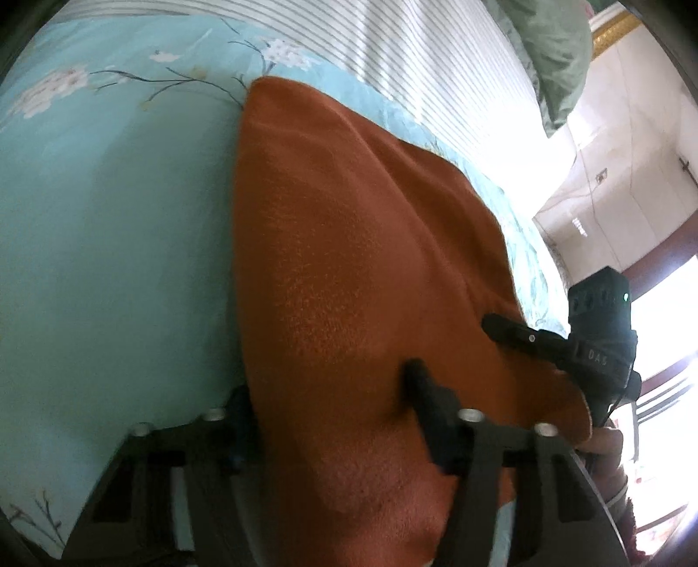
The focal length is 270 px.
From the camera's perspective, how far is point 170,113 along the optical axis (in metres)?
0.110

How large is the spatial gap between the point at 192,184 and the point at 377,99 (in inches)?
10.19

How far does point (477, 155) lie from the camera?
400 millimetres

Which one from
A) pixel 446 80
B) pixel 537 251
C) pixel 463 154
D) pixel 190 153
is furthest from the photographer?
pixel 537 251

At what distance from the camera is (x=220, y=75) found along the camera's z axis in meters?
0.135

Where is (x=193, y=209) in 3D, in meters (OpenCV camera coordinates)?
(-0.073, -0.040, 0.112)

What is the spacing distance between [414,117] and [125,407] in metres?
0.415

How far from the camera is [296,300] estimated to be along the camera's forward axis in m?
0.089

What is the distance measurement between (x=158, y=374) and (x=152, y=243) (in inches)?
2.22

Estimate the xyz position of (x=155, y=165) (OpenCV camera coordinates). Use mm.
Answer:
(-96, -65, 102)

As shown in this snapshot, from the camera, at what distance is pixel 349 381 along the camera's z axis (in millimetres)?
90

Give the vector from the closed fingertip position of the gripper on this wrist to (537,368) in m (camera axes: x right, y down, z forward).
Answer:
(0.143, 0.021, 0.026)

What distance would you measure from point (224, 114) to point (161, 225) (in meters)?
0.090

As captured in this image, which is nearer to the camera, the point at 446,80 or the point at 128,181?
the point at 128,181

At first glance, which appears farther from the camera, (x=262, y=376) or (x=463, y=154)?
(x=463, y=154)

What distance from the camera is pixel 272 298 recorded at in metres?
0.086

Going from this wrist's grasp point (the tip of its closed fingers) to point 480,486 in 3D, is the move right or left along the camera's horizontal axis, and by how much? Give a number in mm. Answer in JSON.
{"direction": "right", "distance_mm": 32}

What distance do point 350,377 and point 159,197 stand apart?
0.118 m

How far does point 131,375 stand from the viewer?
0.248ft

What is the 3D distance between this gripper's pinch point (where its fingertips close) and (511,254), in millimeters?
328

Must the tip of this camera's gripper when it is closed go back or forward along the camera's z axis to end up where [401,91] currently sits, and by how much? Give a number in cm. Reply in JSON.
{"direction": "forward", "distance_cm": 14.3}

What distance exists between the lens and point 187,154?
11.4 centimetres

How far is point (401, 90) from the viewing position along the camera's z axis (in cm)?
27.3

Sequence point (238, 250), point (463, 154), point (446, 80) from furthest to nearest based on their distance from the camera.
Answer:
point (463, 154) → point (446, 80) → point (238, 250)

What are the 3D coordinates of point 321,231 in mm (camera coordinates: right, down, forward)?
(-8, -24, 102)

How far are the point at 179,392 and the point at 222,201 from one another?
93mm
